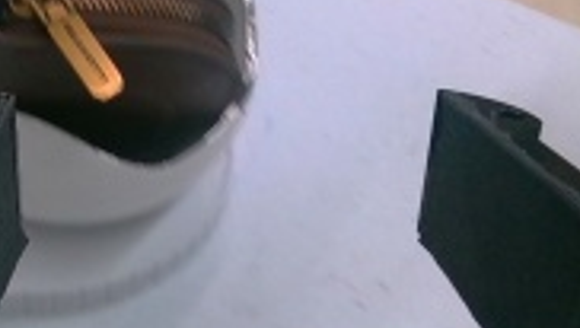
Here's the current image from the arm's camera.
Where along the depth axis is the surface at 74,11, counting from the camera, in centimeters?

~17.5cm

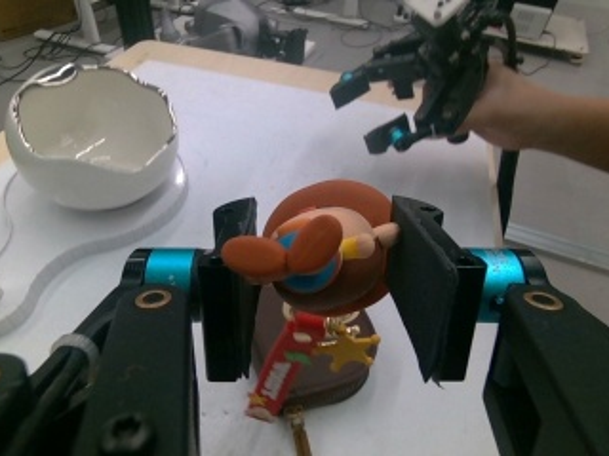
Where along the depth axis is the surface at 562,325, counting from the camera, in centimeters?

~6.7cm

